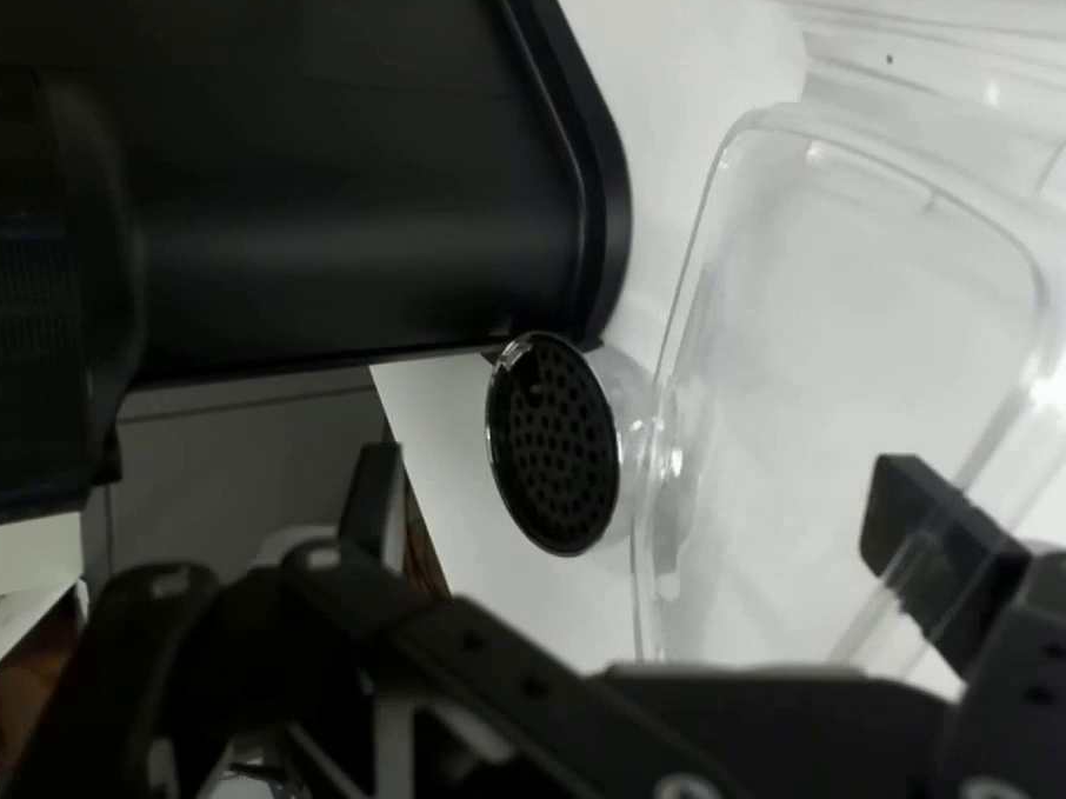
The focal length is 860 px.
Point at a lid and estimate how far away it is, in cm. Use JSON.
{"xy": [893, 326], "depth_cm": 25.1}
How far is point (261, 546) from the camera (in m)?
2.034
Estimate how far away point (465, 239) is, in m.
0.323
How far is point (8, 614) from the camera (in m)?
1.815
